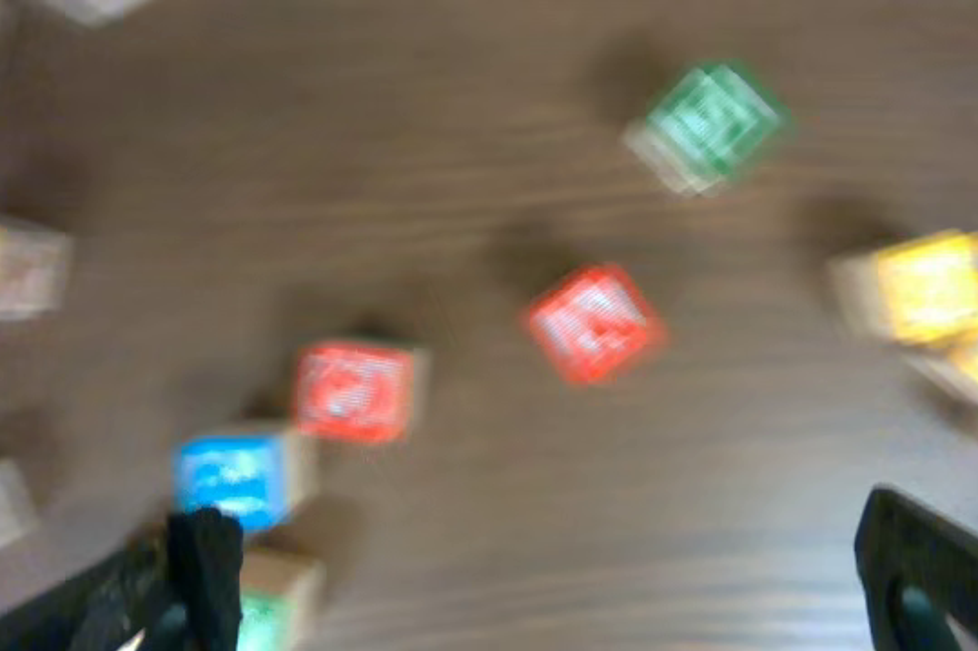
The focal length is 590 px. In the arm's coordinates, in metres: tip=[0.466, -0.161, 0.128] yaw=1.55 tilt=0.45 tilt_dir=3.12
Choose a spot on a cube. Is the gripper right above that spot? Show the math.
Cube: at (697, 138)
Spot straight below the gripper: (527, 413)
Error right in the picture ≈ 0.055 m
Error up in the picture ≈ 0.096 m
Picture right, in the arm's axes = (cos(yaw), sin(yaw)) = (cos(1.55), sin(1.55)) = (0.021, 1.000)
Picture up, in the arm's axes = (-sin(yaw), cos(yaw)) = (-1.000, 0.021)
Move = error right × picture right + error up × picture up = 0.055 × (0.021, 1.000) + 0.096 × (-1.000, 0.021) = (-0.095, 0.057) m
Goal = tip + move = (0.466, -0.161) + (-0.095, 0.057) = (0.371, -0.104) m
Length of the move = √((-0.095)² + 0.057²) = 0.111 m
Lined up (within 0.02 m)? 0.111 ≥ 0.02, so no
